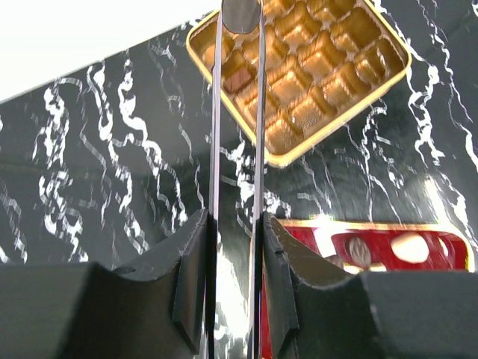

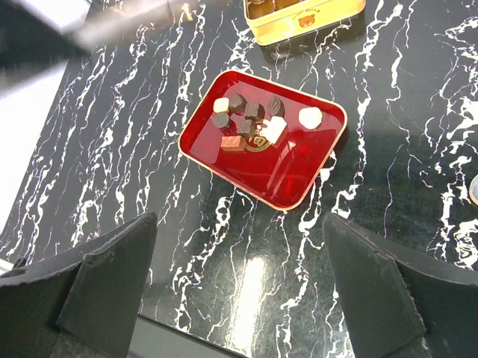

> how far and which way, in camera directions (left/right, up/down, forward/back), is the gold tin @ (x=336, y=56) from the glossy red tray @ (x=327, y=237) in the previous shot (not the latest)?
0.1 in right / 8.1 in up / 0.9 in back
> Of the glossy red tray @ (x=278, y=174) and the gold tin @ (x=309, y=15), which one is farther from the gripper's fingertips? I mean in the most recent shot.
the gold tin
